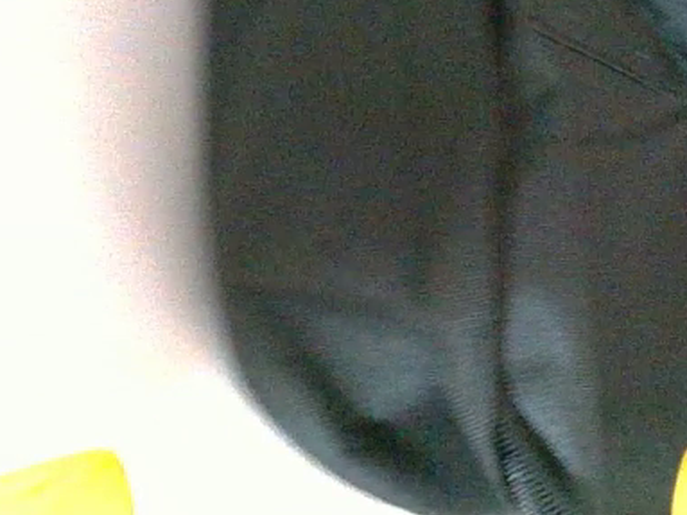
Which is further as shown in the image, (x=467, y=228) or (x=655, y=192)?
(x=655, y=192)

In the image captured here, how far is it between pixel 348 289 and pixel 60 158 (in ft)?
0.279

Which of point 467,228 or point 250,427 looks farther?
point 250,427

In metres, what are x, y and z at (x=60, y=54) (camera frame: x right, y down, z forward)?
(-0.075, -0.054, 0.189)

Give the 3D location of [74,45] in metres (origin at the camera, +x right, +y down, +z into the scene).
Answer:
(-0.072, -0.057, 0.192)

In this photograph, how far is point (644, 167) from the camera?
0.273 m

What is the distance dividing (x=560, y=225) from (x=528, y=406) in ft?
0.142

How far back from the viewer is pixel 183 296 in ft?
0.690

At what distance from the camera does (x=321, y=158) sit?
169 millimetres

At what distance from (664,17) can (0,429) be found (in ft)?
0.845

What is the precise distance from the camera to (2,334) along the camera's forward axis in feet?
0.587

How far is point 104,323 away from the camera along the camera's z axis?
19.5cm

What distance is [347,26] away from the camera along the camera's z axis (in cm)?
16.7

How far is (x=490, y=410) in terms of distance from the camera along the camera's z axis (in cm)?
16.6

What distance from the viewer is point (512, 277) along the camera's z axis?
0.163 meters

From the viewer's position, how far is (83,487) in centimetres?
8.6

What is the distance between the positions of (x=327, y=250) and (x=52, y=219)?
0.074 meters

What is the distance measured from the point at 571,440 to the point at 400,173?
0.075m

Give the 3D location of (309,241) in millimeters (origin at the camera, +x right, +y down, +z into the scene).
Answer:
(-8, -4, 170)

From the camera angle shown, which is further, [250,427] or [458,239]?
[250,427]

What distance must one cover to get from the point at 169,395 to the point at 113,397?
1.6cm
